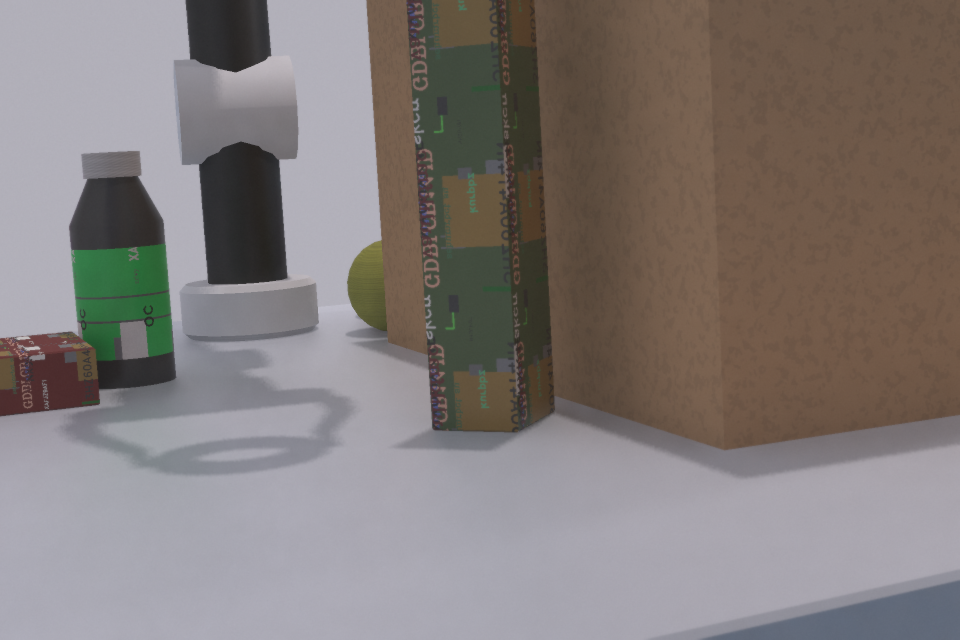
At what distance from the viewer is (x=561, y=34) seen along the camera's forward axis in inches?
24.11

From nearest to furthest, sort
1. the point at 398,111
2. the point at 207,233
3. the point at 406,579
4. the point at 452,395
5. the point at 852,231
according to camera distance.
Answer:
the point at 406,579 < the point at 852,231 < the point at 452,395 < the point at 398,111 < the point at 207,233

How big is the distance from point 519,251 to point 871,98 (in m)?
0.15

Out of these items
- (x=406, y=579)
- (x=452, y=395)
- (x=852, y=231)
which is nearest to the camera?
(x=406, y=579)

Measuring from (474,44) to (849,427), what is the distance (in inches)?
8.05

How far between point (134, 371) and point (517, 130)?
11.01 inches

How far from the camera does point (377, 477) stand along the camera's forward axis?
0.51 m

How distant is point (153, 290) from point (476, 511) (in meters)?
0.35

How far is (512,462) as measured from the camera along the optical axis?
52.1cm

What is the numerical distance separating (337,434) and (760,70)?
22.3cm

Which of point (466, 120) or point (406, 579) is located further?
point (466, 120)

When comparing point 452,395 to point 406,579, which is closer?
point 406,579

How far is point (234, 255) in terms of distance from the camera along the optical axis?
92.7cm

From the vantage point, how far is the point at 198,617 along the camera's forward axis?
1.192ft

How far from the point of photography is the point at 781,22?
0.52 m

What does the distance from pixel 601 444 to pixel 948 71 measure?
0.19 metres

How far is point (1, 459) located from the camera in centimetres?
57.9

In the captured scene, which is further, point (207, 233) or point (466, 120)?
point (207, 233)

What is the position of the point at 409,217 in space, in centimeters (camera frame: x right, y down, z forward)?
(-4.0, -5.8, 81.4)

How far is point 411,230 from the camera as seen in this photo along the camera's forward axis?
81.3 cm

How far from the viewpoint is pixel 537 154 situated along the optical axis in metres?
0.60

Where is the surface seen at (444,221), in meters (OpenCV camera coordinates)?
(-0.014, -0.039, 0.574)

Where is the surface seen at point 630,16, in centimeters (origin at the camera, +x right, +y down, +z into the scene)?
(5.8, -11.7, 55.5)
